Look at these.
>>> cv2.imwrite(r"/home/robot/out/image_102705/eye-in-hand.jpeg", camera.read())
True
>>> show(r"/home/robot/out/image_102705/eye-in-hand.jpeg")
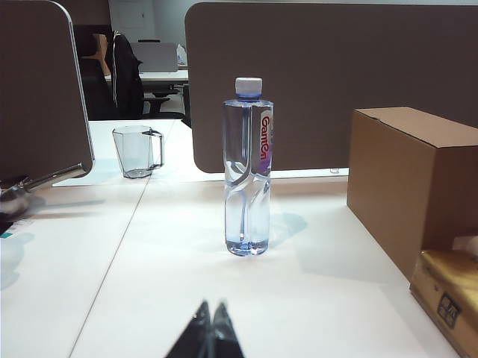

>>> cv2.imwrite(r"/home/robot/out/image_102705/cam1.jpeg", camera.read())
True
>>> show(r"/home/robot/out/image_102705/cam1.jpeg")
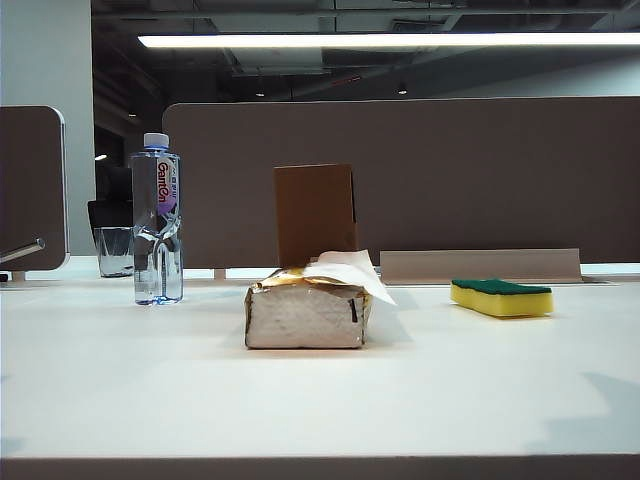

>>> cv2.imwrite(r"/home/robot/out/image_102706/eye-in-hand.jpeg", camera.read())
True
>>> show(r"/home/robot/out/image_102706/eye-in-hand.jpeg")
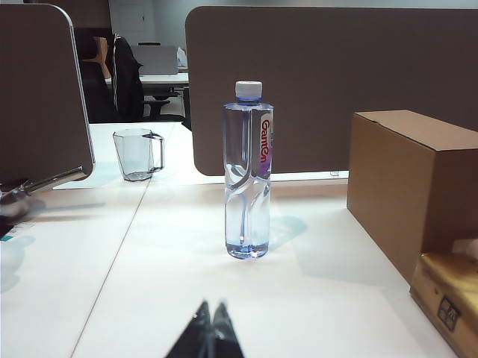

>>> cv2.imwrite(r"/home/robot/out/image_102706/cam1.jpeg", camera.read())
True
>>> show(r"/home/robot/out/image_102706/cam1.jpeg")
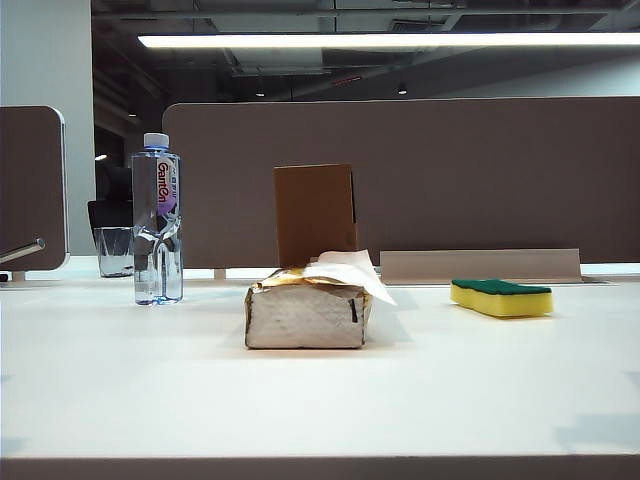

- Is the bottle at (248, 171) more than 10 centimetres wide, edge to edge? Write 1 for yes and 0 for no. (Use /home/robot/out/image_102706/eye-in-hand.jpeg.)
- 0
